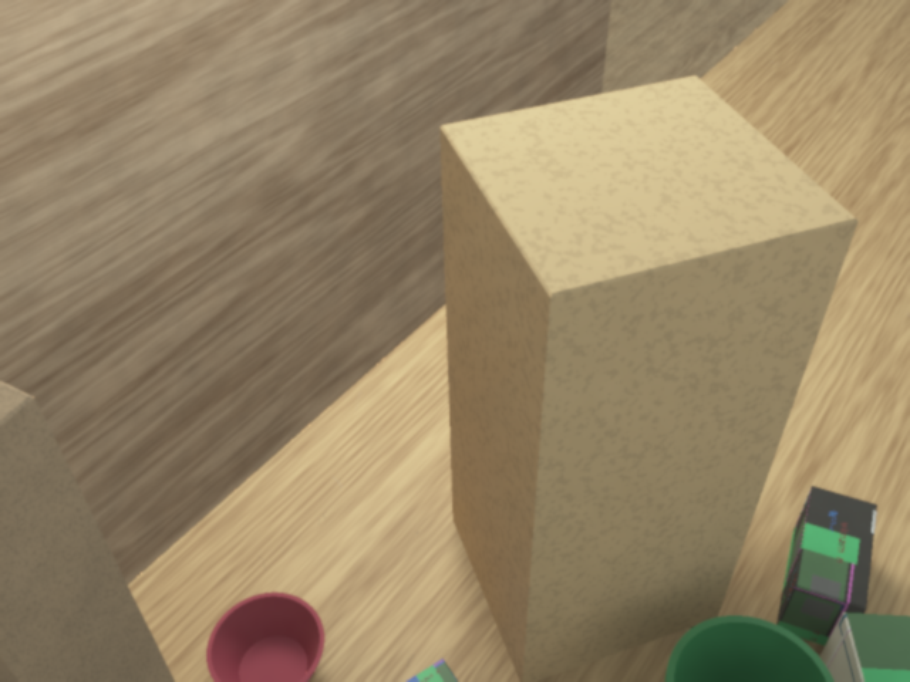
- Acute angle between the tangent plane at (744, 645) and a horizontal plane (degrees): 82
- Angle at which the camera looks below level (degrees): 44
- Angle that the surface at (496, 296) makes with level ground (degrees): 90
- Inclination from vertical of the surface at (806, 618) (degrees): 0
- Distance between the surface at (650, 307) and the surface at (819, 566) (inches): 8.5
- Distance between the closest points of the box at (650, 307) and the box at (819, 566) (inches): 1.1
